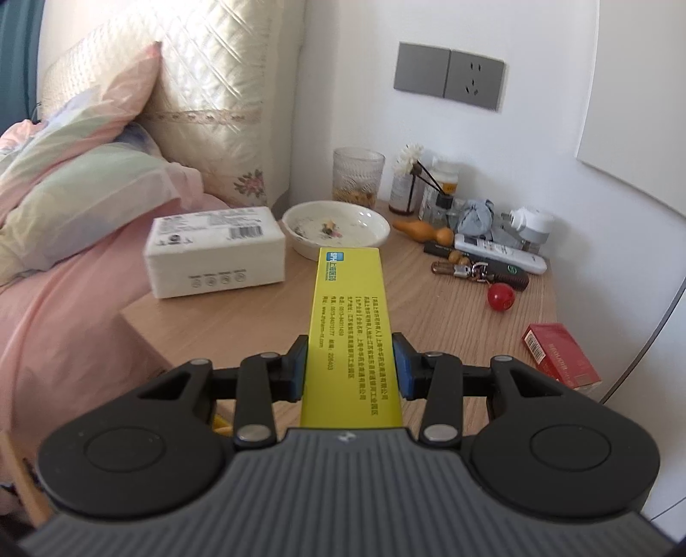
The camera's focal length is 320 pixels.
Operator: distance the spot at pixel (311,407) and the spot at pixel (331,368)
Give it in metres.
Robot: 0.019m
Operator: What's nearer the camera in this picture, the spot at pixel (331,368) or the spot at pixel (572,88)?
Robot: the spot at pixel (331,368)
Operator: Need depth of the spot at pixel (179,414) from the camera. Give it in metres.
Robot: 0.058m
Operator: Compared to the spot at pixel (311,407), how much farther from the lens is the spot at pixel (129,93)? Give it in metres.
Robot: 0.366m
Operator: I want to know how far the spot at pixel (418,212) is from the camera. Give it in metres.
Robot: 0.517m
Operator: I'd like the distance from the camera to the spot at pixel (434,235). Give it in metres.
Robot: 0.432m
